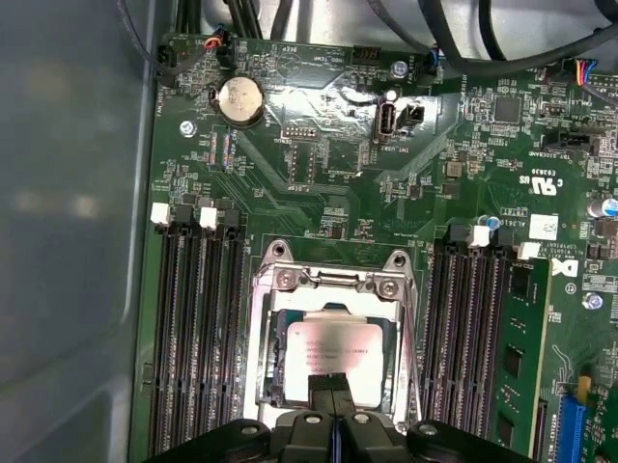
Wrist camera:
Input: Planning a pinch grasp on the round coin battery: how wide is it?
Output: around 2.0 centimetres
Input: The cpu cover is how far from the camera?
Output: around 17.2 centimetres
Input: How far is it from the cpu cover at (334, 281) over to the motherboard at (319, 193)?
Output: around 4.1 centimetres
